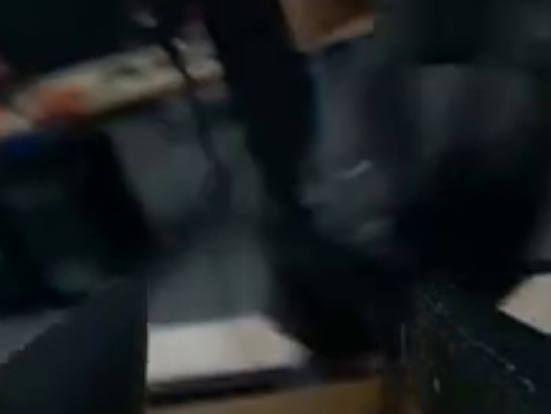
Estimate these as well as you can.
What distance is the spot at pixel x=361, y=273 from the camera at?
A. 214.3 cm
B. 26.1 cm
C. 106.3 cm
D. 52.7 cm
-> D. 52.7 cm
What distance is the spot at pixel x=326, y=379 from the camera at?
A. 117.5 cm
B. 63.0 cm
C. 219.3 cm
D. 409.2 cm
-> B. 63.0 cm
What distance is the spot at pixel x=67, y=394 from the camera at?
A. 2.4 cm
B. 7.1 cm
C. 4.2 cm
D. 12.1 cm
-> B. 7.1 cm
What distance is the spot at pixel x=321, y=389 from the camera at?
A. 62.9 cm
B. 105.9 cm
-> A. 62.9 cm
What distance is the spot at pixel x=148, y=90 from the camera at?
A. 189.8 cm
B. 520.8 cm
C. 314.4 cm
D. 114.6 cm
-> C. 314.4 cm
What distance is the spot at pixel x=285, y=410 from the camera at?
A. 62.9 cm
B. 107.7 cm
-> A. 62.9 cm
